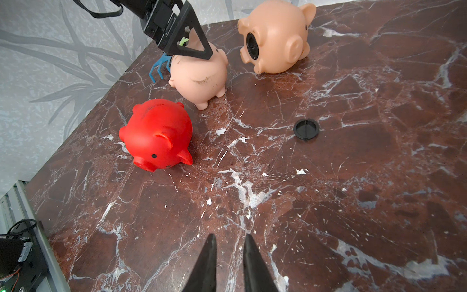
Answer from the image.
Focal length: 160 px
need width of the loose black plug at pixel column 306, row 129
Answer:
The real width of the loose black plug at pixel column 306, row 129 is roughly 3.7 centimeters.
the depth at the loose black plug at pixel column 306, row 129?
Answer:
Relative to the camera, the loose black plug at pixel column 306, row 129 sits at a depth of 25.1 centimeters.
